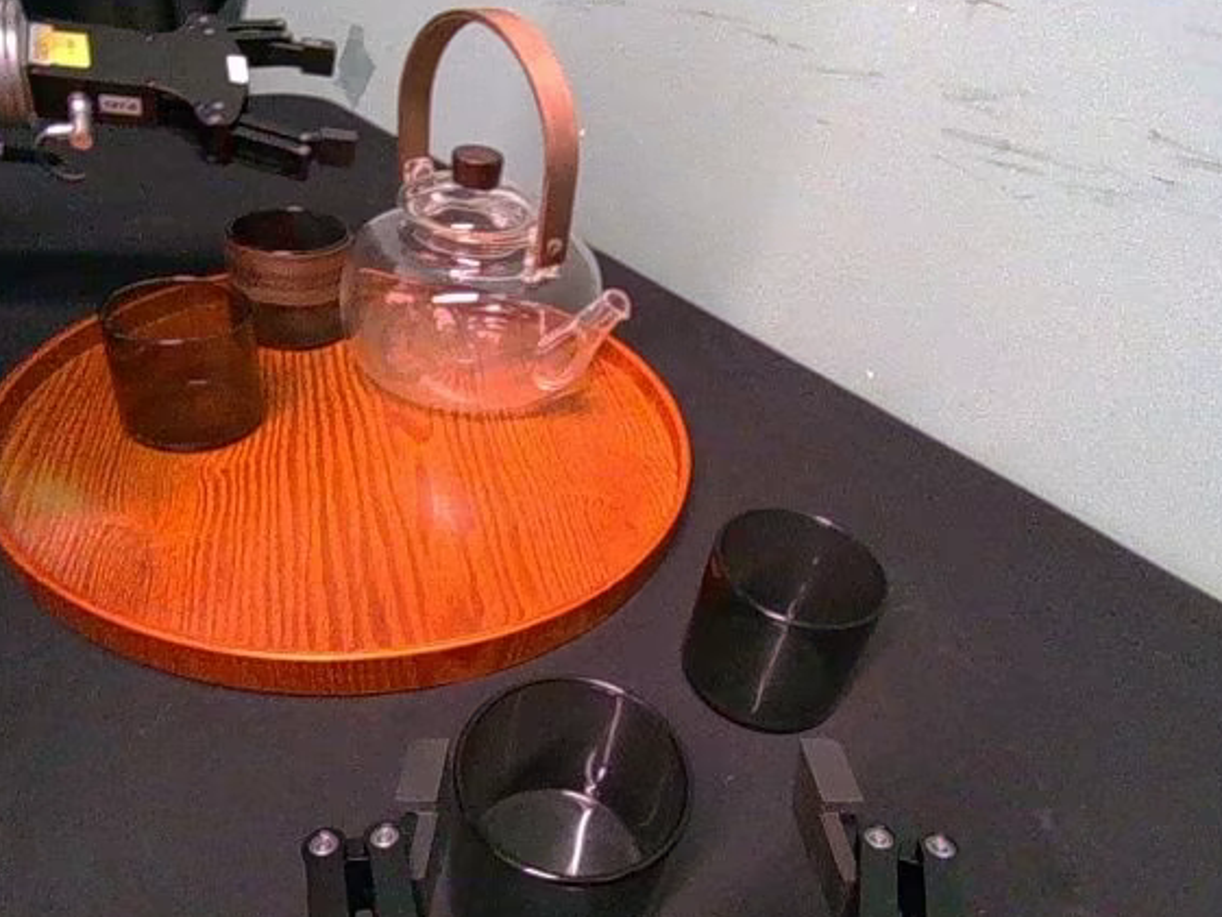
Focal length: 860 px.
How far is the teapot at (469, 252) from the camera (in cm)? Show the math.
Real size ≈ 18.8 cm
Edges: (411, 44), (513, 409)
Apparent size = √((513 − 411)² + (409 − 44)²) = 379 px
Depth = focal length × real size ÷ apparent size = 860 × 18.8 ÷ 379 = 42.7 cm
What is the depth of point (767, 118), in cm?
53.8
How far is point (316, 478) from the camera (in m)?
0.399
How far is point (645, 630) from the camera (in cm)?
35.5
